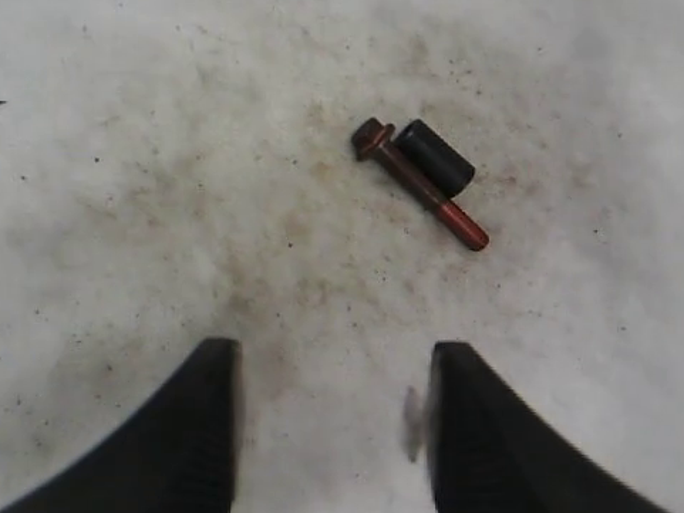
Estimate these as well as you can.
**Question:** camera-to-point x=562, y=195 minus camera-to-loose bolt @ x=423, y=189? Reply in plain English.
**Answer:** The offset in depth of point x=562, y=195 relative to the loose bolt @ x=423, y=189 is 5 cm.

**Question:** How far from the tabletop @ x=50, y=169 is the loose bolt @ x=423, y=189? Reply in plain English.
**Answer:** The estimated distance from the tabletop @ x=50, y=169 to the loose bolt @ x=423, y=189 is 14 cm.

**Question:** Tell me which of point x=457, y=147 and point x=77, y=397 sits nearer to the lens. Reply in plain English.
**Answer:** Of point x=457, y=147 and point x=77, y=397, the camera is closer to point x=77, y=397.

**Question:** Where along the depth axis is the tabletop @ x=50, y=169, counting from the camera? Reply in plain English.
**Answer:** Relative to the camera, the tabletop @ x=50, y=169 sits at a depth of 23 cm.

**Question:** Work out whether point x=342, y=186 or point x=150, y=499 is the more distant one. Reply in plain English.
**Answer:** Ranking point x=342, y=186 and point x=150, y=499 by depth, the farther comes out as point x=342, y=186.

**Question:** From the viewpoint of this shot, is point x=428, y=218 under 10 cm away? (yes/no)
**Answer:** no

